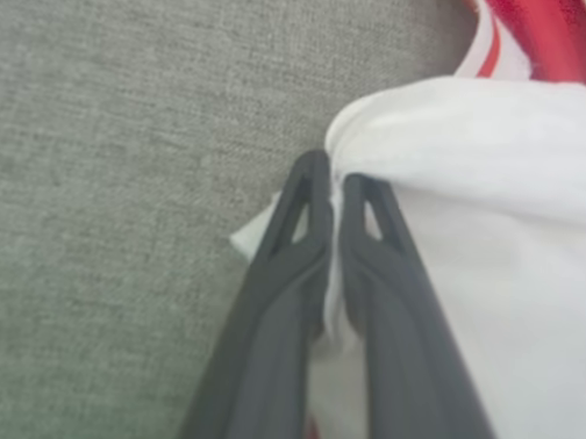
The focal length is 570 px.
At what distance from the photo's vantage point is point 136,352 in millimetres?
113

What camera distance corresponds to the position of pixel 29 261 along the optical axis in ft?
0.367

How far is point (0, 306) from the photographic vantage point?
0.109 m

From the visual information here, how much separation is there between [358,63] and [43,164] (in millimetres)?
74

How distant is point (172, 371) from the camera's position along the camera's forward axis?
0.114 m

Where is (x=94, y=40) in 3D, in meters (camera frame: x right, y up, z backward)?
(-0.043, 0.039, -0.124)

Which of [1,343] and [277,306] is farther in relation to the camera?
[1,343]

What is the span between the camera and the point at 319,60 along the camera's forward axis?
5.37 inches

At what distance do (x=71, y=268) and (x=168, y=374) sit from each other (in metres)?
0.026

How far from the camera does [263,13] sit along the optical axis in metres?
0.136

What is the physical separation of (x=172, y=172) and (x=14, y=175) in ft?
0.095

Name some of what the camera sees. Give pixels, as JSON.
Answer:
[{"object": "white sleeve", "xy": [581, 215]}]

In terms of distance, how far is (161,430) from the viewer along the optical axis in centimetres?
11.1

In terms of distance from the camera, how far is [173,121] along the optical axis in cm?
12.4

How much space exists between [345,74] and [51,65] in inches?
2.56

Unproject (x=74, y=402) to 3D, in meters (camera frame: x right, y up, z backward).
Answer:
(-0.037, -0.031, -0.109)
